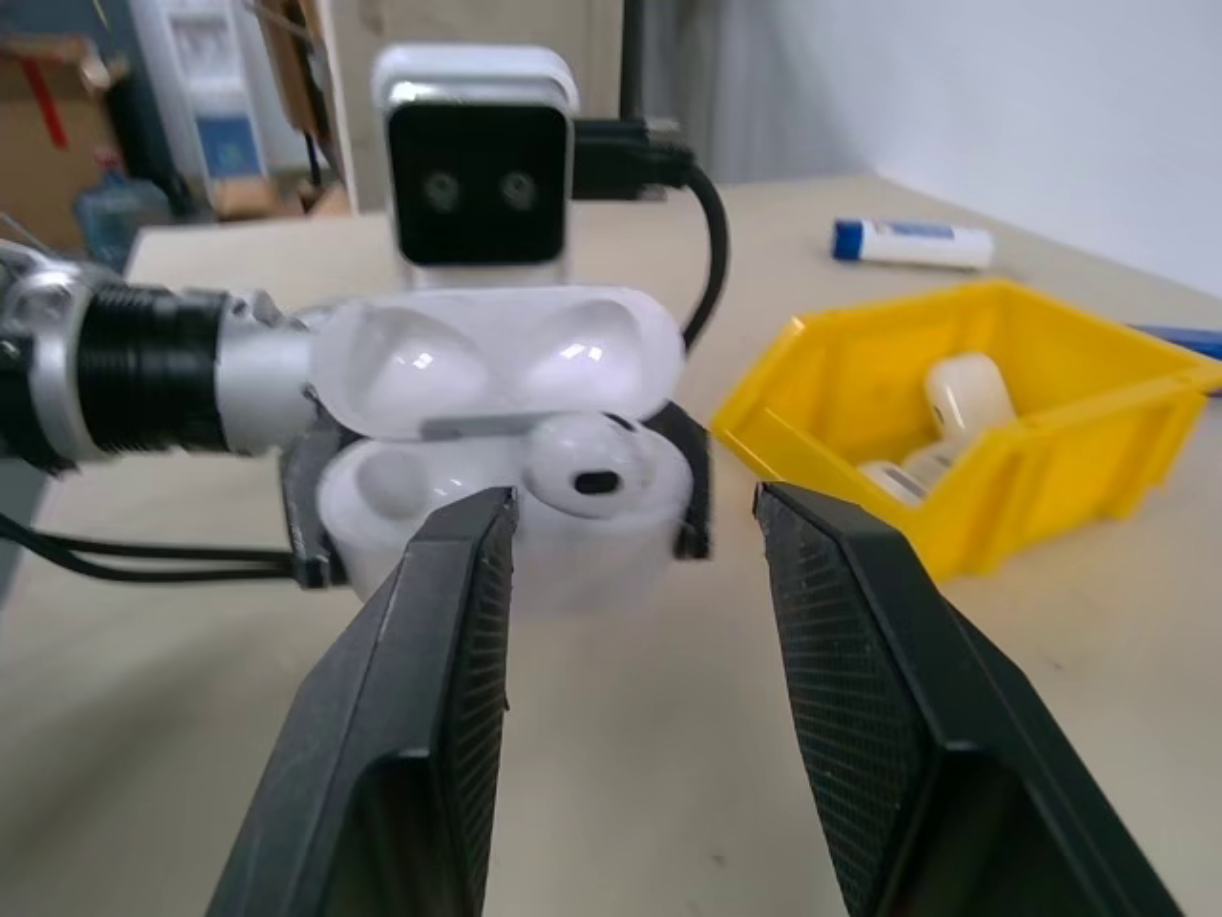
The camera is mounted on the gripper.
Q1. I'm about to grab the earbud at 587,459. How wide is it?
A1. 2.1 centimeters

